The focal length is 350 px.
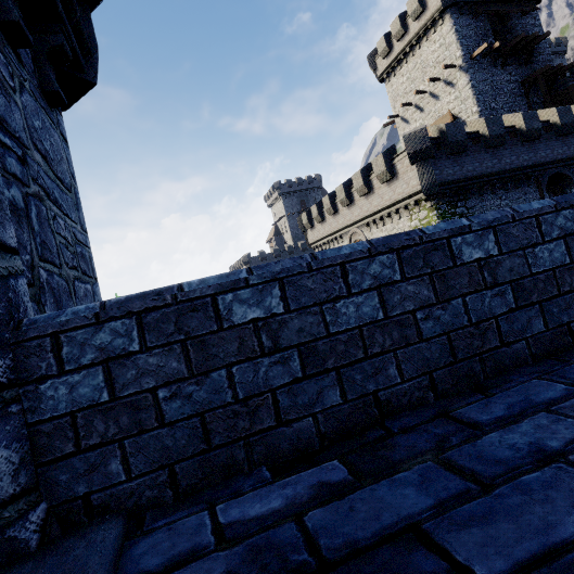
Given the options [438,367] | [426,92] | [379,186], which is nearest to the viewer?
[438,367]

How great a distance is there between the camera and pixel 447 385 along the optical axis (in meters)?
2.19

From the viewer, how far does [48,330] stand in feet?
5.17

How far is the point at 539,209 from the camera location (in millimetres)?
2493

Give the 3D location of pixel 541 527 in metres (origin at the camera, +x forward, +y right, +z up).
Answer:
(1.15, 0.76, -0.72)

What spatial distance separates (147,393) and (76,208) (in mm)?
3396

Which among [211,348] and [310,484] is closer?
[310,484]

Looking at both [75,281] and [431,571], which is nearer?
[431,571]

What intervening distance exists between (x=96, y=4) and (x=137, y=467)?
6.53 meters

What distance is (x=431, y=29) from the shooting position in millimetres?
30561

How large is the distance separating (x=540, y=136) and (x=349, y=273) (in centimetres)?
2824

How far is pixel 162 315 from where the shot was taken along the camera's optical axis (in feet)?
5.67

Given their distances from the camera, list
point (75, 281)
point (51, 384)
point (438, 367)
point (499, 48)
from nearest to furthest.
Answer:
point (51, 384) → point (438, 367) → point (75, 281) → point (499, 48)

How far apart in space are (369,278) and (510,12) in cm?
4094

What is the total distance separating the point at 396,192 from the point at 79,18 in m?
22.2

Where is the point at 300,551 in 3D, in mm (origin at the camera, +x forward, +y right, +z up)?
(1236, 38, -886)

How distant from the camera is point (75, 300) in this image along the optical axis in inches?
129

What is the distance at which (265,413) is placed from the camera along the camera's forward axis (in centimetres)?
186

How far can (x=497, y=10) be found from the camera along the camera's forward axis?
29.0 meters

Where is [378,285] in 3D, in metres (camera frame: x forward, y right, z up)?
(2.10, 0.53, 0.01)

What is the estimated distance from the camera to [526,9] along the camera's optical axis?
30.9 metres

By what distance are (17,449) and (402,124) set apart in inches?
1665

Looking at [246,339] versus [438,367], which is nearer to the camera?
[246,339]
